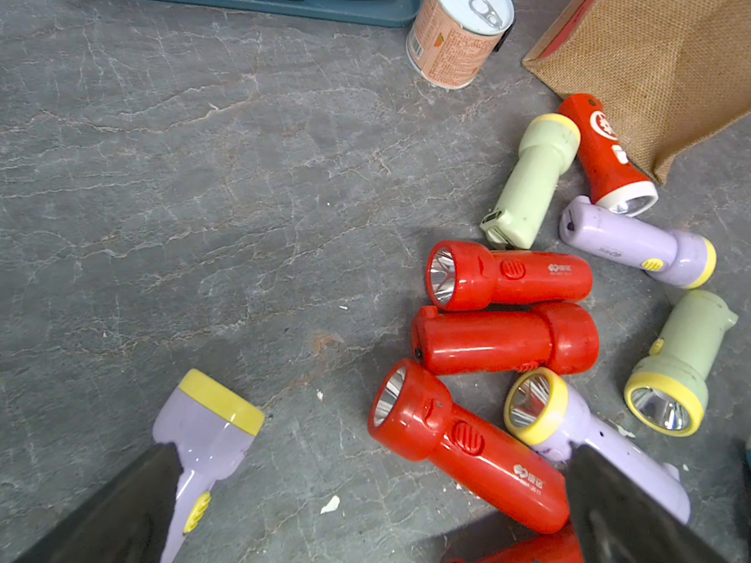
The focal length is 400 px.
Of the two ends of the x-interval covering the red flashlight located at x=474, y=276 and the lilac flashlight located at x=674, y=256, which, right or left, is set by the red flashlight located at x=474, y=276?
Left.
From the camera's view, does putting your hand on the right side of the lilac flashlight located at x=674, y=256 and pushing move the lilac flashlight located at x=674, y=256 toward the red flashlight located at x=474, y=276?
Yes.
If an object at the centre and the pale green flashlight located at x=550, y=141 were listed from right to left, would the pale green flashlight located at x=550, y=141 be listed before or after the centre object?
Before.
